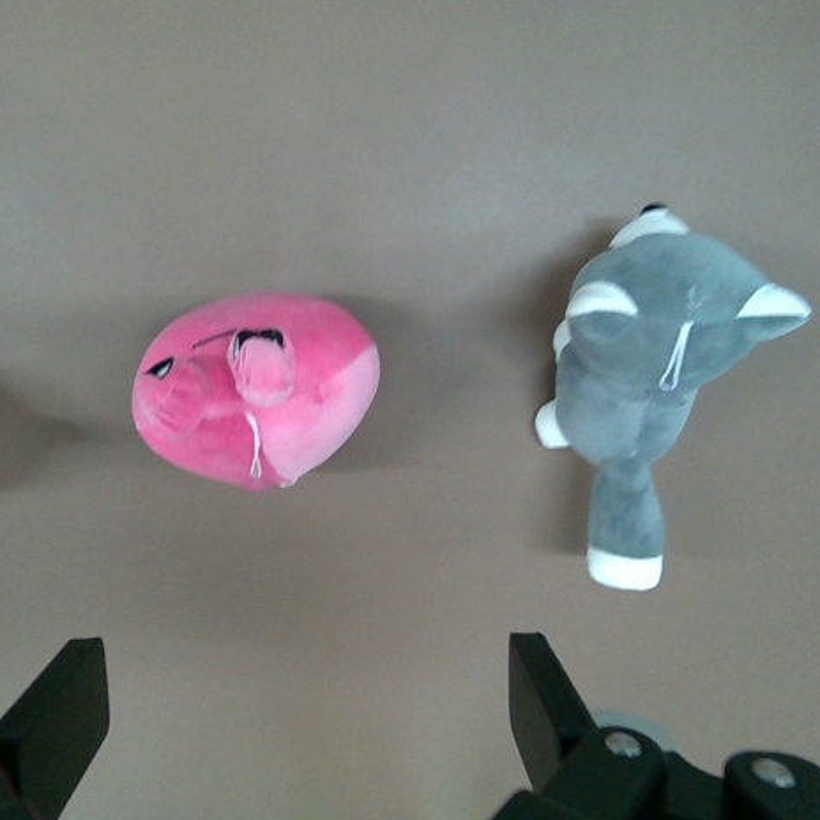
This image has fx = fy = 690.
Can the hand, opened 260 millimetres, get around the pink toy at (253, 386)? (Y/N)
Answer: Y
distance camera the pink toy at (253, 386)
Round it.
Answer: About 41 centimetres
